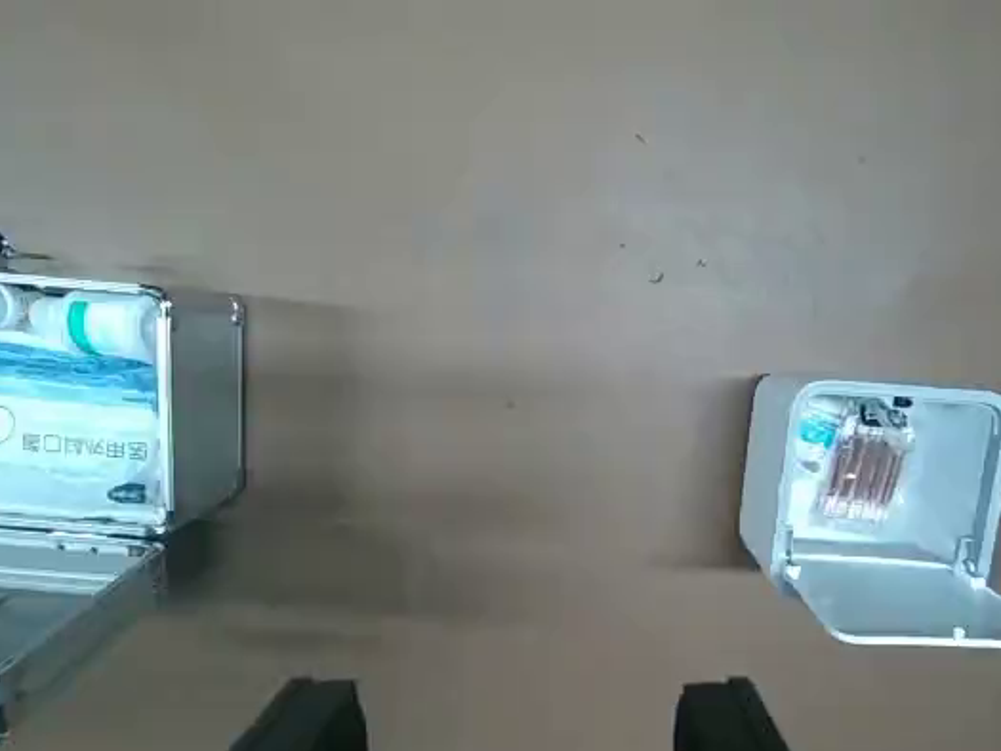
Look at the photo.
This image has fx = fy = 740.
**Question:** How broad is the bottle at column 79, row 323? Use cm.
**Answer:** Around 3.8 cm

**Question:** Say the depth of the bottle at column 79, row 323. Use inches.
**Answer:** Around 18.1 in

